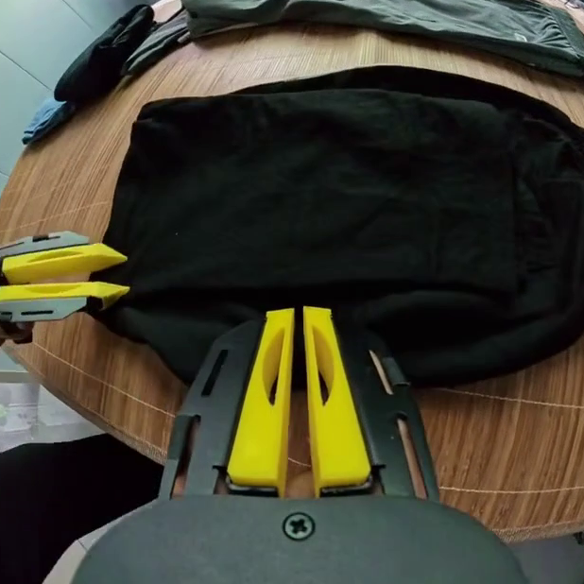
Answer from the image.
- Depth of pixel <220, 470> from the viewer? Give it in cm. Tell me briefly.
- Seen from the camera, pixel <220, 470> lies at a depth of 5.7 cm.
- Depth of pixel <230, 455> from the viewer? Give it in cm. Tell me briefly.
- Seen from the camera, pixel <230, 455> lies at a depth of 6.0 cm.
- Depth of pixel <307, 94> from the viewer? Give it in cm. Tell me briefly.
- Seen from the camera, pixel <307, 94> lies at a depth of 19.7 cm.
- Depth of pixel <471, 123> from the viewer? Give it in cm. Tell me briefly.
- Seen from the camera, pixel <471, 123> lies at a depth of 15.9 cm.
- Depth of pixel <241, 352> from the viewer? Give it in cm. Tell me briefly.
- Seen from the camera, pixel <241, 352> lies at a depth of 9.4 cm.
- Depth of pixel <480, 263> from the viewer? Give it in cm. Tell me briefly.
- Seen from the camera, pixel <480, 263> lies at a depth of 13.4 cm.
